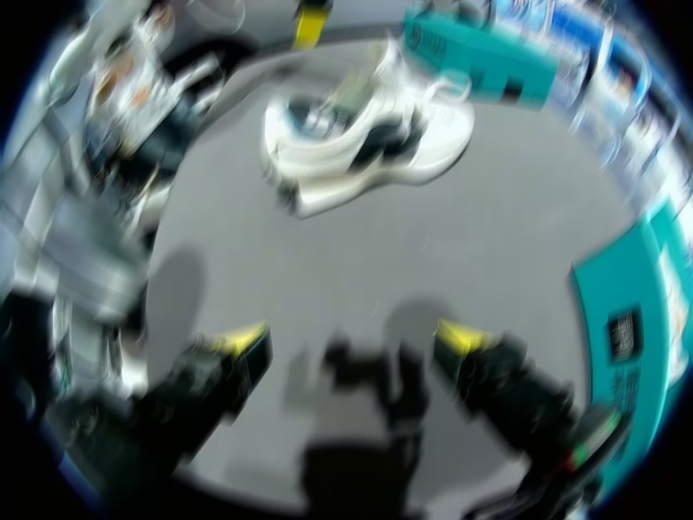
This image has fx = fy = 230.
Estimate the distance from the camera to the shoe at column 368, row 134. 8.2 inches
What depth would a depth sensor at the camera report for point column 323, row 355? 8.0 inches
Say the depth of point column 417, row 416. 6.6 inches
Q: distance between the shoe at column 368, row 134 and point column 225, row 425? 13.9 inches
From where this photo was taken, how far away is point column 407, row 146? 9.5 inches
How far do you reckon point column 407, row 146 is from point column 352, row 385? 10.2 inches
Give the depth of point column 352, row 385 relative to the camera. 7.4 inches
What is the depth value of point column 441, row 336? 4.0 inches
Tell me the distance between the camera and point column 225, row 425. 6.9 inches
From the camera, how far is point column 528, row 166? 10.6 inches
